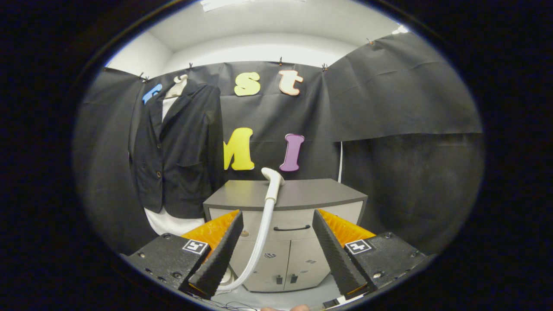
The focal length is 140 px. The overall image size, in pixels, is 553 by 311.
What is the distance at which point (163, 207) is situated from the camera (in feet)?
1.238

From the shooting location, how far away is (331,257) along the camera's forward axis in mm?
75

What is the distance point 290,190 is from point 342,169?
2.101 feet

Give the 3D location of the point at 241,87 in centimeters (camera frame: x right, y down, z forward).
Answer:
(-27.8, -61.5, 86.5)

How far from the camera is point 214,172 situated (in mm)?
483

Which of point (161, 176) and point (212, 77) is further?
point (212, 77)

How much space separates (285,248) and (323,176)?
739 mm

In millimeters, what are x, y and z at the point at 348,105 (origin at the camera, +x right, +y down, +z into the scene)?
(436, -408, 758)

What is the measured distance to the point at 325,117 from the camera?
97.3cm

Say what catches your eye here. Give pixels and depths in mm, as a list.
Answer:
- dark jacket (176, 151): 400 mm
- grey cabinet (302, 192): 488 mm

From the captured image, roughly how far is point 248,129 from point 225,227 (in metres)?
0.875

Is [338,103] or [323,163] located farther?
[323,163]

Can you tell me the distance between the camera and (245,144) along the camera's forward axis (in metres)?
0.912

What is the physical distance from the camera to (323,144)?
1.000m

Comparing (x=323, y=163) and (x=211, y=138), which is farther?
(x=323, y=163)

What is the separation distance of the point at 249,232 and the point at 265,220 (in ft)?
0.353

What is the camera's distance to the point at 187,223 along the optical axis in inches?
15.41

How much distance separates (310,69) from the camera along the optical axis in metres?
0.933
